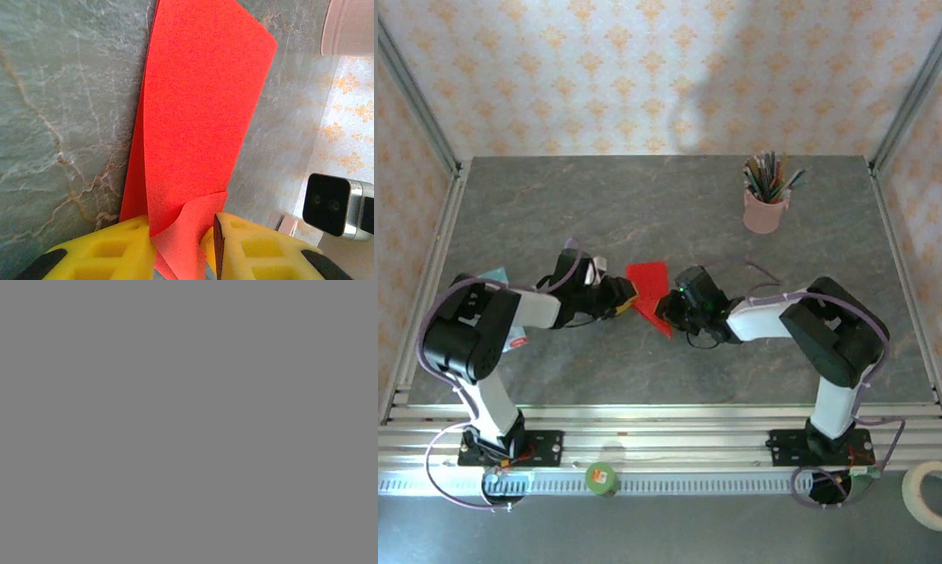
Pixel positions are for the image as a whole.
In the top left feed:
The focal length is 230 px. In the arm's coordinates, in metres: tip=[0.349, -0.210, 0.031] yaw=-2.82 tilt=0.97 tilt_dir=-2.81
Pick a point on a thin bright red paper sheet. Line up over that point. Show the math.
Thin bright red paper sheet: at (198, 116)
Spot straight below the gripper: (161, 212)
Error right in the picture ≈ 0.029 m
Error up in the picture ≈ 0.034 m
Picture right, in the arm's axes = (cos(yaw), sin(yaw)) = (cos(-2.82), sin(-2.82)) = (-0.949, -0.316)
Picture up, in the arm's axes = (-sin(yaw), cos(yaw)) = (0.316, -0.949)
Move = error right × picture right + error up × picture up = 0.029 × (-0.949, -0.316) + 0.034 × (0.316, -0.949) = (-0.017, -0.041) m
New position = tip + move = (0.349, -0.210) + (-0.017, -0.041) = (0.332, -0.251) m
Distance to move = √((-0.017)² + (-0.041)²) = 0.044 m
Lined up to begin with (within 0.02 m)? 0.044 ≥ 0.02, so no
